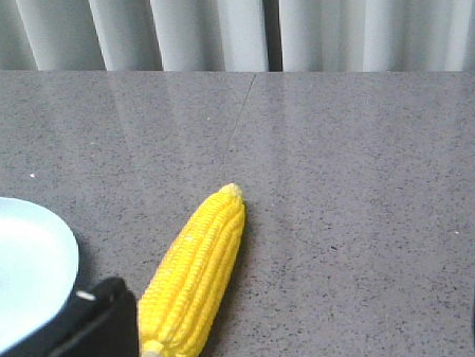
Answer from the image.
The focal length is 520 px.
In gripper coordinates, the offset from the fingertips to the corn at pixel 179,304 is 3 inches to the left, 5 inches down and 7 inches forward.
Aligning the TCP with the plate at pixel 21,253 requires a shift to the left.
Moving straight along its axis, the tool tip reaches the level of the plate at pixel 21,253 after 11 inches.
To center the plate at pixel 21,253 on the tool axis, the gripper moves 9 inches to the left and 6 inches down.
